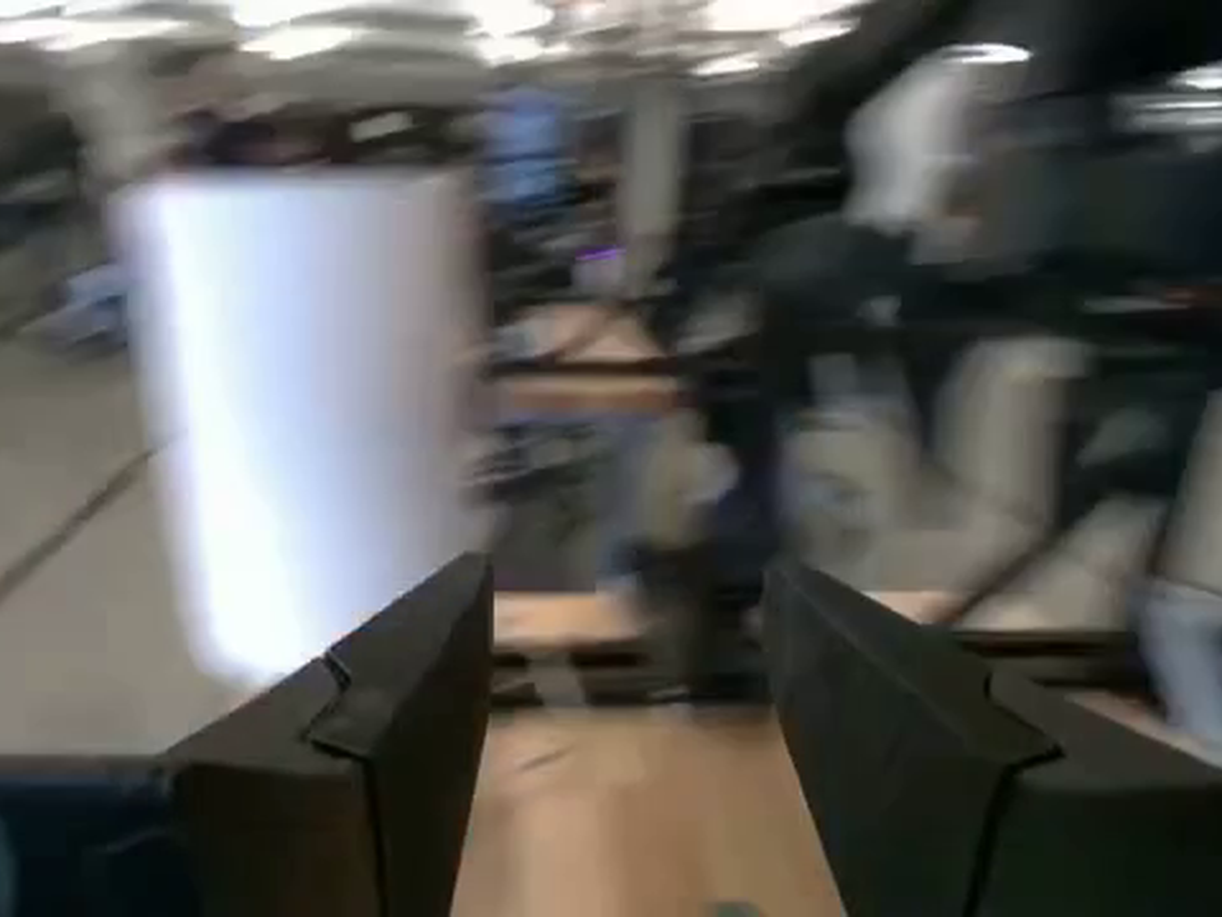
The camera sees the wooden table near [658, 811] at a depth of 589 millimeters.
